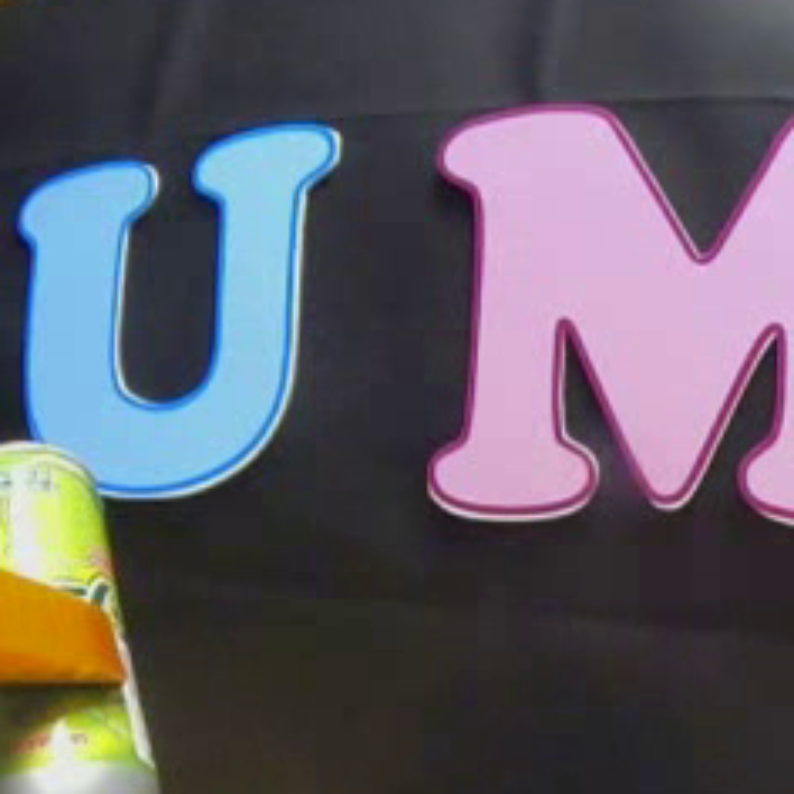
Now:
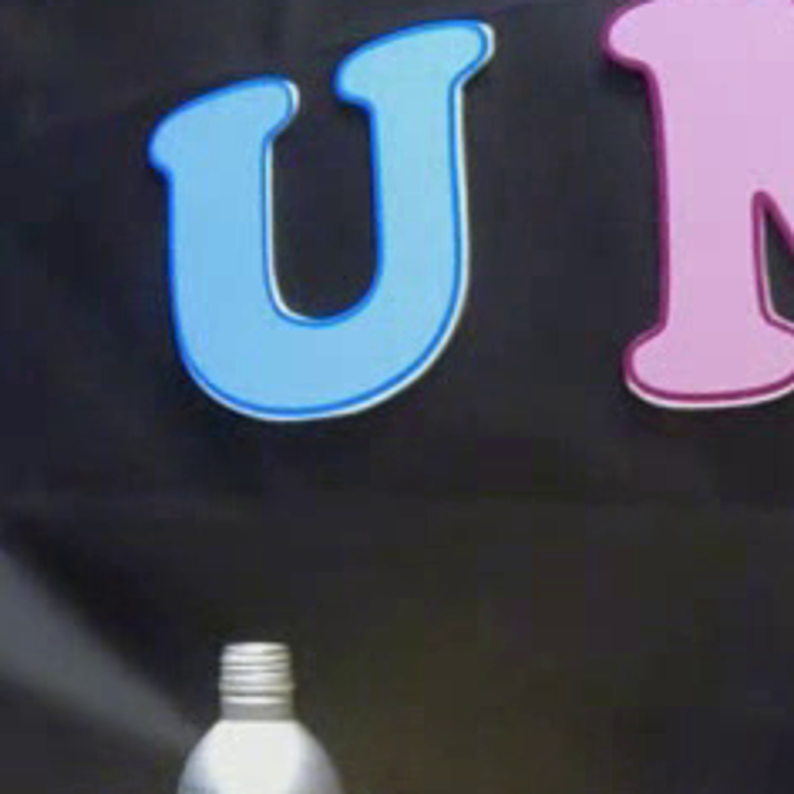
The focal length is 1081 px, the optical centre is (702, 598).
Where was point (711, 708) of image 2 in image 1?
out of view
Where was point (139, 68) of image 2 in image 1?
[21, 133]
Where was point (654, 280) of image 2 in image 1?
[460, 395]
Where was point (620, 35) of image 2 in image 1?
[455, 154]
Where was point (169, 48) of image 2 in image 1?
[51, 116]
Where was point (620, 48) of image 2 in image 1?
[453, 168]
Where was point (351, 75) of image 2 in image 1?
[209, 168]
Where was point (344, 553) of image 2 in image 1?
[162, 629]
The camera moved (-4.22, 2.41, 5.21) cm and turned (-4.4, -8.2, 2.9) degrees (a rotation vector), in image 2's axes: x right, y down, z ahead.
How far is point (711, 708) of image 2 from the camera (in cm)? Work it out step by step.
In image 1: out of view, so can't triangulate
Depth by eye ≈ 74.0 cm
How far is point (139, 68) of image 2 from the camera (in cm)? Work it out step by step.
In image 1: (21, 133)
Lens distortion: too large to triangulate
Depth by eye ≈ 85.9 cm
